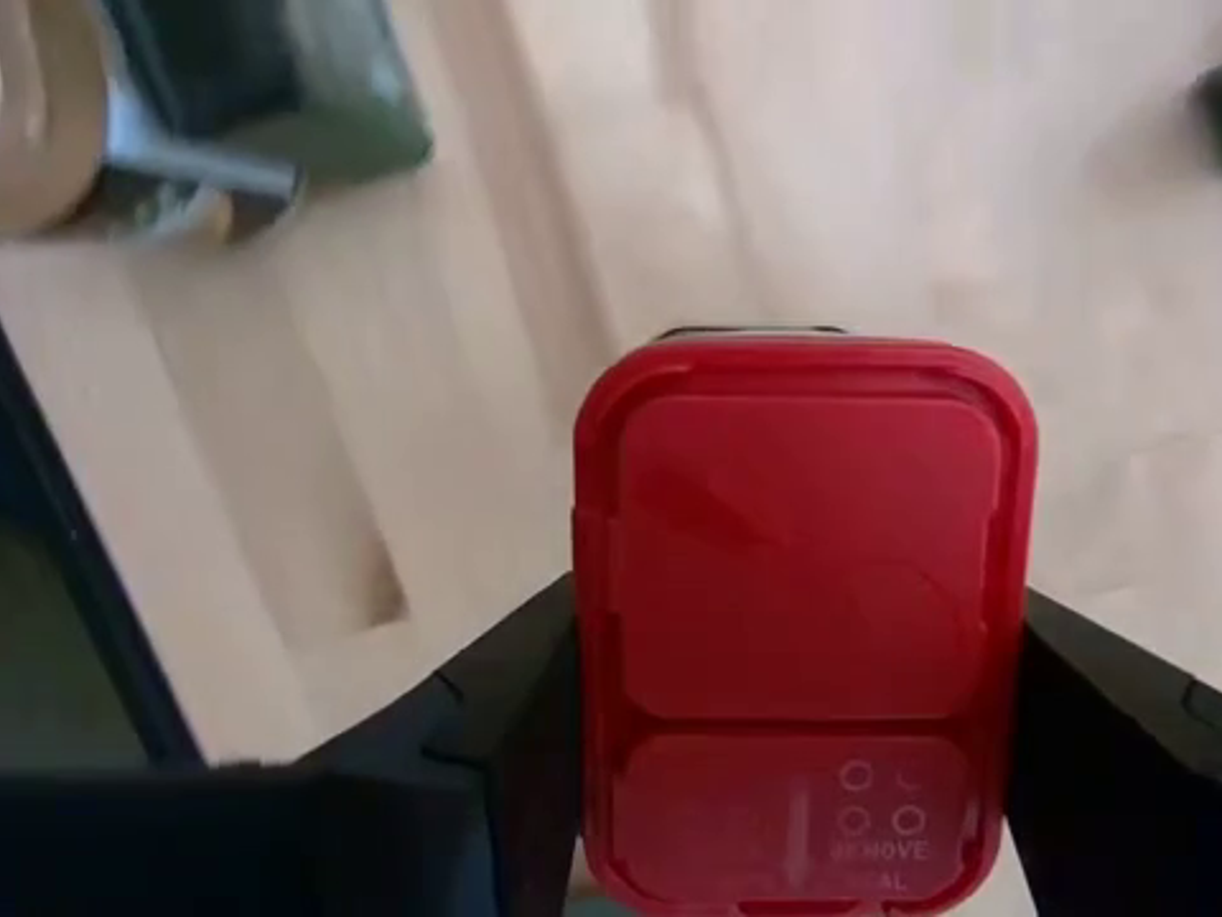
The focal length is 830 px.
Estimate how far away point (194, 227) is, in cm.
20.4
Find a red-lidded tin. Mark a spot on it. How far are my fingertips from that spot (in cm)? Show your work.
Where the fingertips would meet: pixel (795, 603), depth ≈ 10.9 cm
Red-lidded tin: pixel (800, 599), depth ≈ 8.2 cm
Ahead = object depth - fingertip depth = 8.2 - 10.9 = -2.7 cm
Right of the fingertips ≈ -0.2 cm
Down from the fingertips ≈ -0.5 cm
Straight-line distance = √(ahead² + right² + down²) = √((-2.7)² + (-0.2)² + (-0.5)²) = 2.8 cm
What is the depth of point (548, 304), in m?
0.252
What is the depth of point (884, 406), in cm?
7.8
